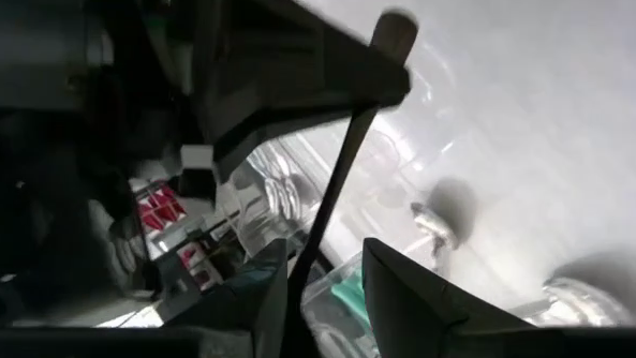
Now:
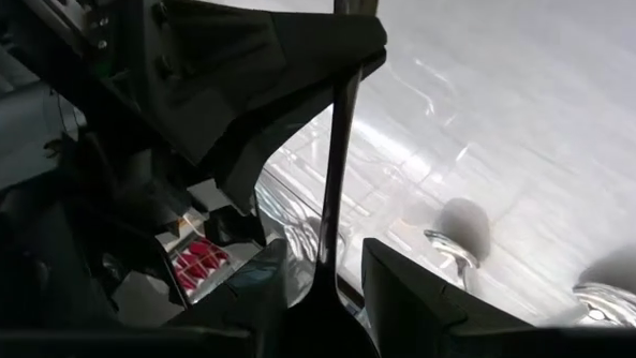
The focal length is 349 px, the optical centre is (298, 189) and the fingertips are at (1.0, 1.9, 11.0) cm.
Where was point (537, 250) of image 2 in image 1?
[521, 238]
